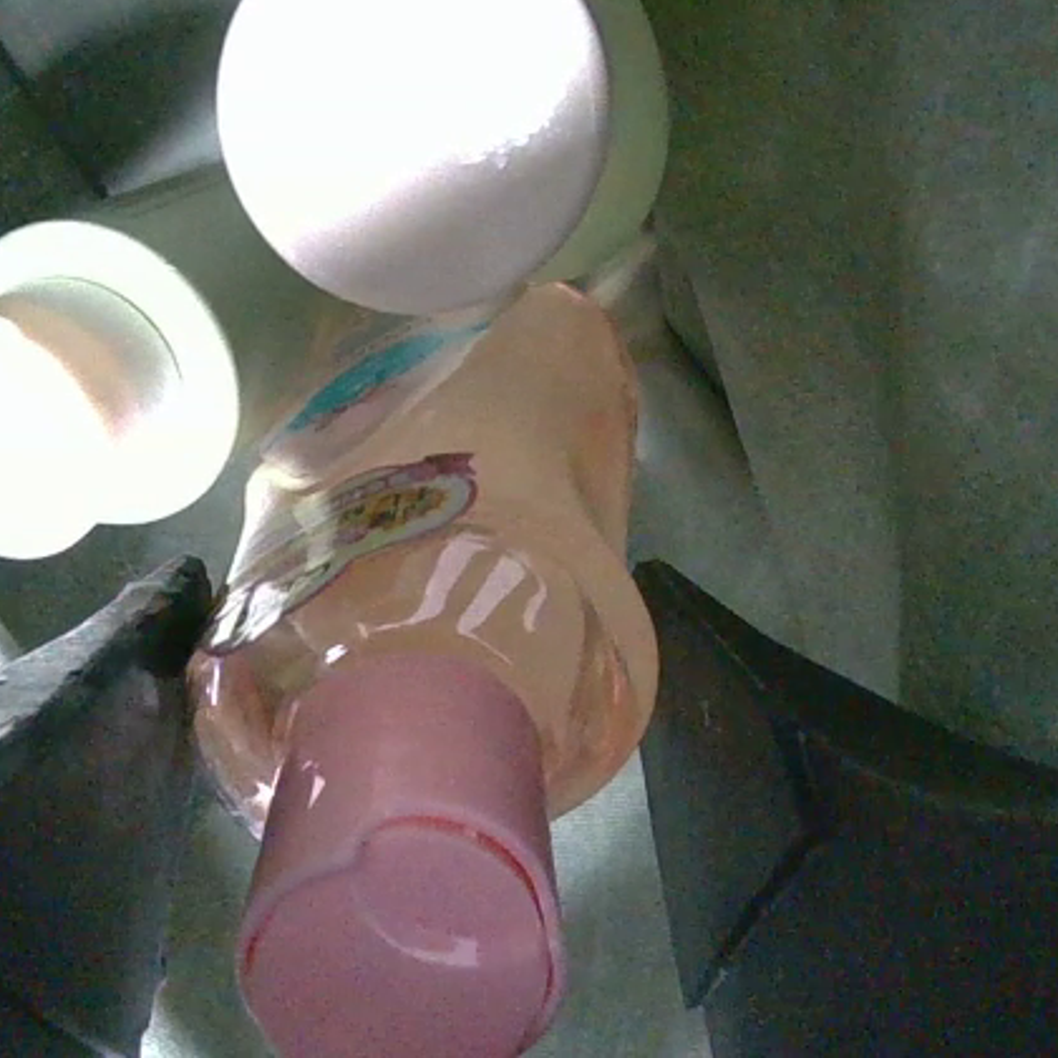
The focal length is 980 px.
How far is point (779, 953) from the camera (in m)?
0.083
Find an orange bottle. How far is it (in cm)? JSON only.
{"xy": [452, 580], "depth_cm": 10.4}
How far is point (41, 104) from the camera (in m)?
0.299
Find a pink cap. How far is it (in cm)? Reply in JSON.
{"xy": [404, 910], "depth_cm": 8.1}
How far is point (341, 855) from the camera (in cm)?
8.0
